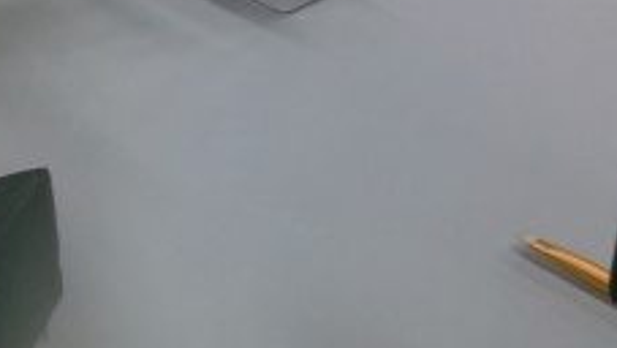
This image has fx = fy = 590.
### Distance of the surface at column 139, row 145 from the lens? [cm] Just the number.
28.6

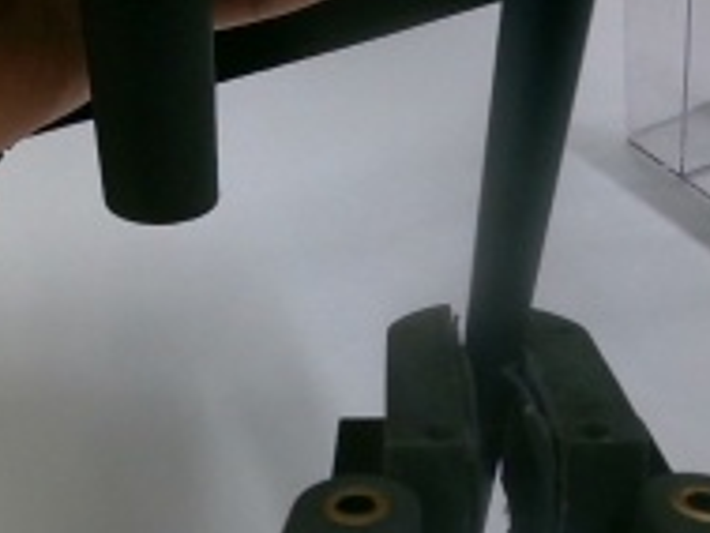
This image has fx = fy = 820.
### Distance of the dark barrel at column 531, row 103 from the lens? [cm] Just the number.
7.2

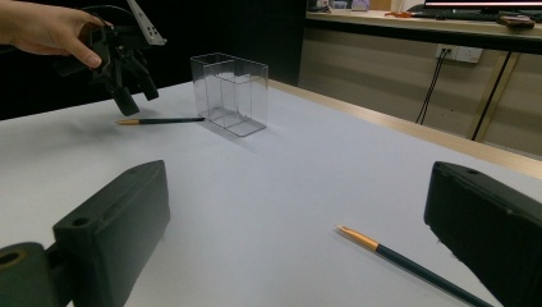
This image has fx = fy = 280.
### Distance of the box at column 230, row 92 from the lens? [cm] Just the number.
40.2

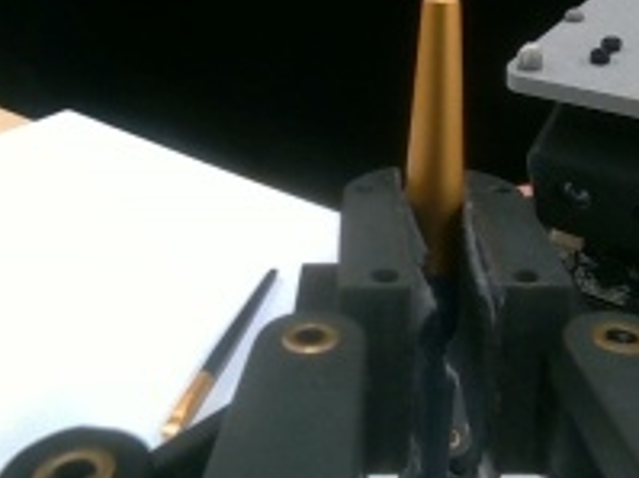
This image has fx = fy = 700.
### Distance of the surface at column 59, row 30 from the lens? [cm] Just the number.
137.8

